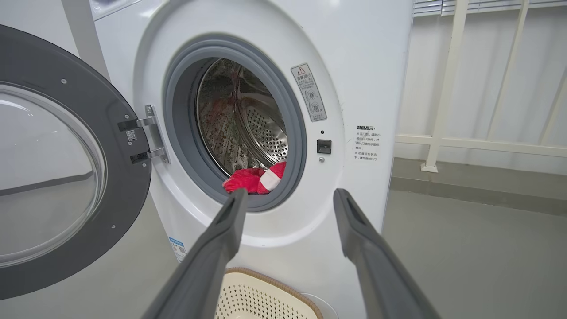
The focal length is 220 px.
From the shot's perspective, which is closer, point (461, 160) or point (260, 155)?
point (260, 155)

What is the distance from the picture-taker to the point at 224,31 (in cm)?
33.5

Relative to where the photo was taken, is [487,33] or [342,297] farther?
[487,33]

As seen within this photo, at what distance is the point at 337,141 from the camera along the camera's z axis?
32.5cm

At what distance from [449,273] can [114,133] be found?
97.6 cm

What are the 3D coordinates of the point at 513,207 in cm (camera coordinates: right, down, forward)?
(101.4, 13.6, 89.4)

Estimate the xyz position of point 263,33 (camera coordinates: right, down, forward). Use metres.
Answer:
(-0.026, -0.206, 0.310)

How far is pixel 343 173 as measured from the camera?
32.2cm

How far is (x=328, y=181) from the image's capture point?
0.360 metres

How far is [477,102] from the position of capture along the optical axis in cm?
103.4

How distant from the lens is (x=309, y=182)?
14.98 inches

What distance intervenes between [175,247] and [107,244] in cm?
24.2

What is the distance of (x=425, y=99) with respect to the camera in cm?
111.8

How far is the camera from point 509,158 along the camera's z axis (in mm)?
1058

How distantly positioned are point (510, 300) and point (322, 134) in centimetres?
72.8

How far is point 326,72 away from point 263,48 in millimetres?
107

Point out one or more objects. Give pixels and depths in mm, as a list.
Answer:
- grey sticker (308, 92): 317 mm

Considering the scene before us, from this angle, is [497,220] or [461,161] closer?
[497,220]
